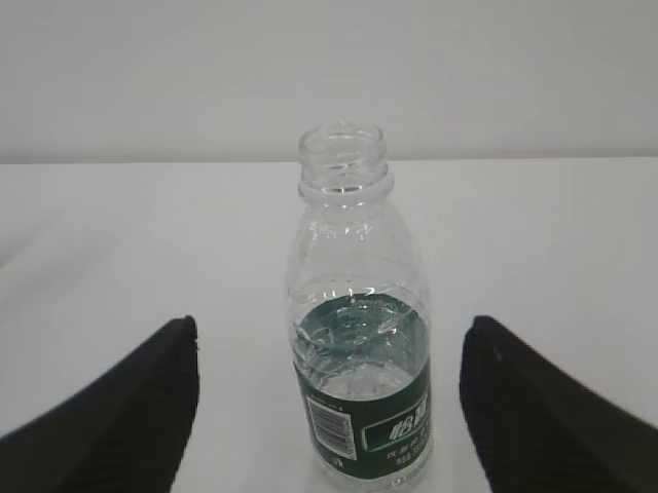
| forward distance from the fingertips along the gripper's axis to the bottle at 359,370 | 52 mm |
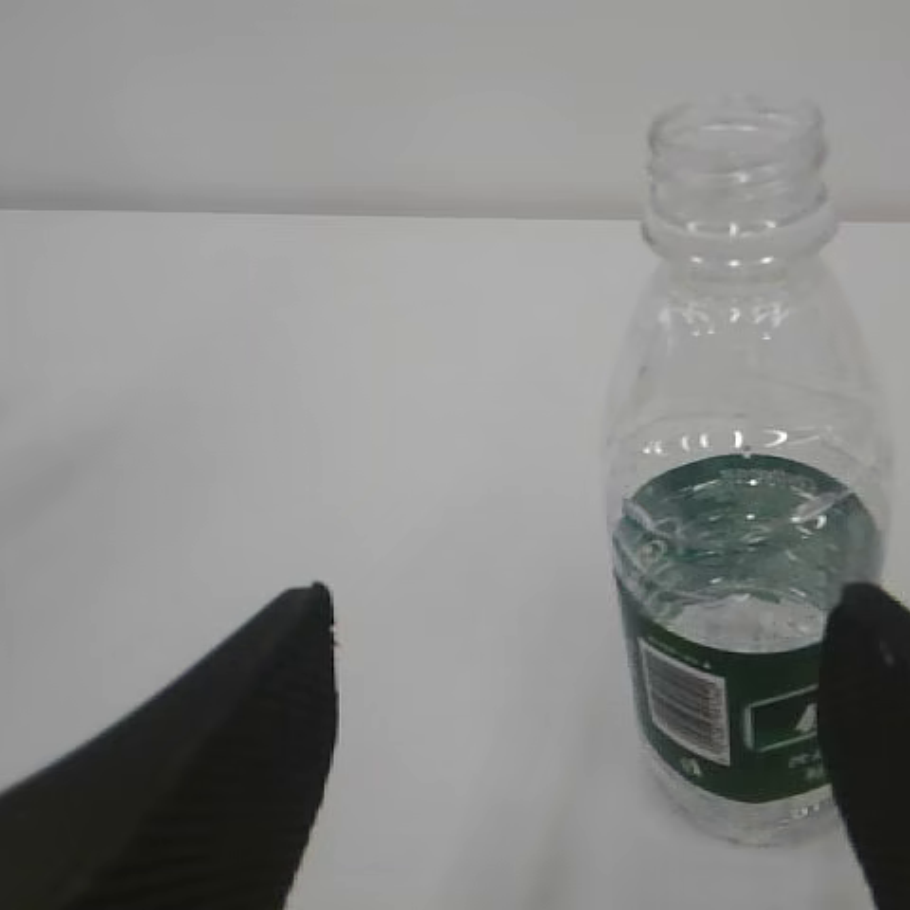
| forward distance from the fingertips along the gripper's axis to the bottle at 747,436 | 58 mm |
